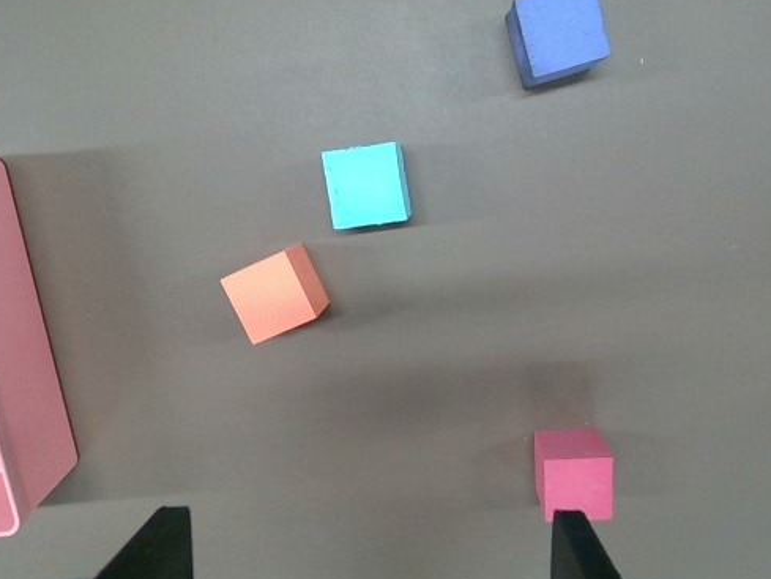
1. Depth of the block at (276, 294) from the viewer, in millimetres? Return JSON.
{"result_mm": 489}
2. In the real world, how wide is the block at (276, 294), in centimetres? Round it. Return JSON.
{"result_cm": 7}
